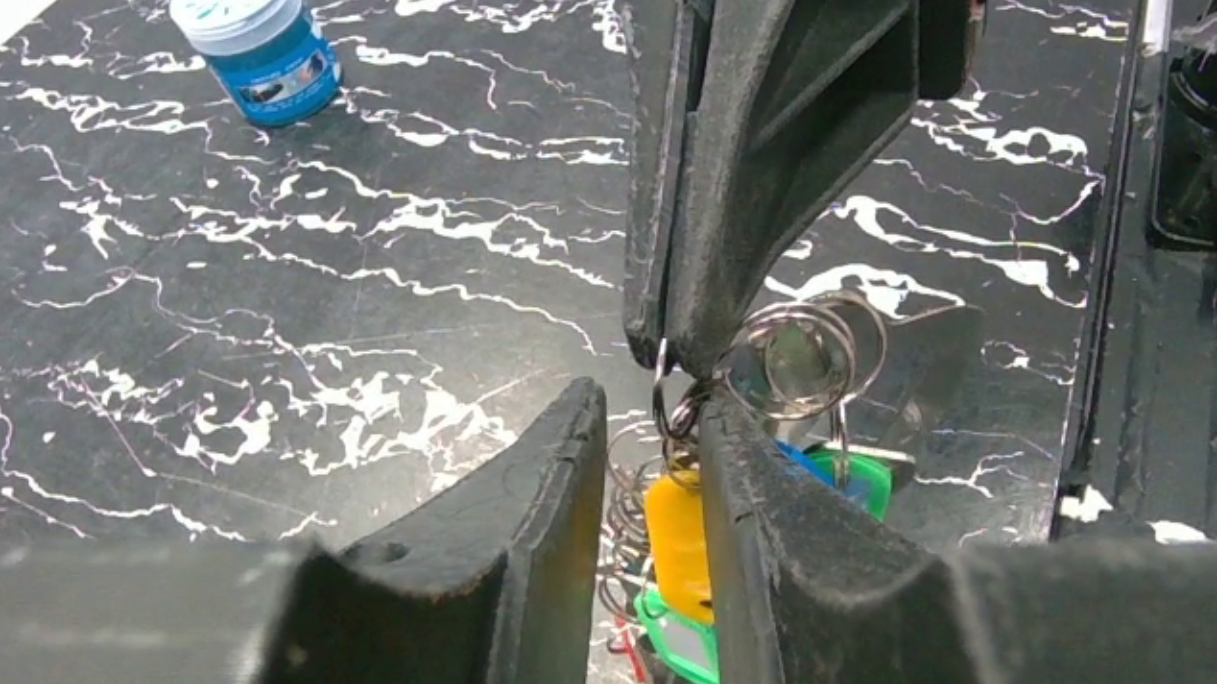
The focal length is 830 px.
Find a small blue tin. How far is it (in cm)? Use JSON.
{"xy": [238, 12], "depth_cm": 42.8}
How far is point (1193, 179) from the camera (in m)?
0.363
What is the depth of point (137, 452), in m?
0.361
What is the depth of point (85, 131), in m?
0.500
